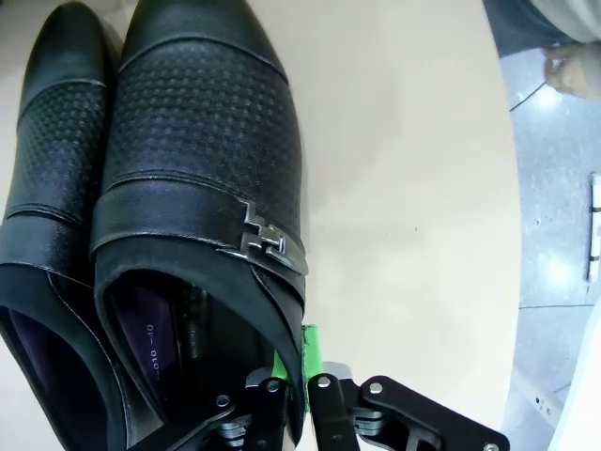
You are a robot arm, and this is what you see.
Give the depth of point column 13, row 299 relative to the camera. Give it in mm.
98 millimeters

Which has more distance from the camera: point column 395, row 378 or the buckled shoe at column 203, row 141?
Point column 395, row 378

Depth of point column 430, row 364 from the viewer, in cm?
21.9 centimeters

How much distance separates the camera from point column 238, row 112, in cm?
11.5 centimeters

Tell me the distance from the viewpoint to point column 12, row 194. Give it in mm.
118 millimeters

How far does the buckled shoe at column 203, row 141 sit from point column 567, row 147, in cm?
148.6 centimeters

